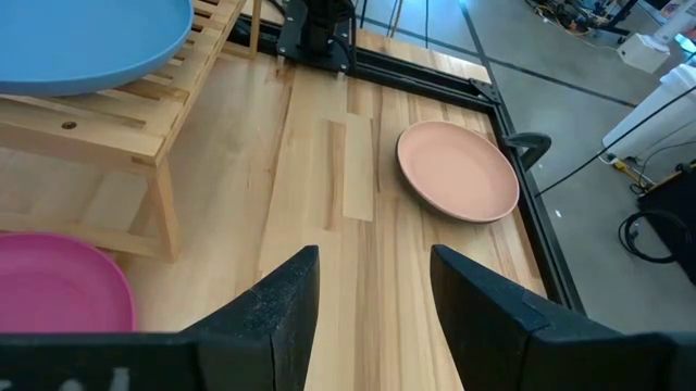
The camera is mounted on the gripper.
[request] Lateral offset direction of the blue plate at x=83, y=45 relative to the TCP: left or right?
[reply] left
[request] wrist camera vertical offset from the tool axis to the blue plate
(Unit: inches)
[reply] up: 2.8 inches
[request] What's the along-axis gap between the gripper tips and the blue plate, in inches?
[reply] 7.4 inches
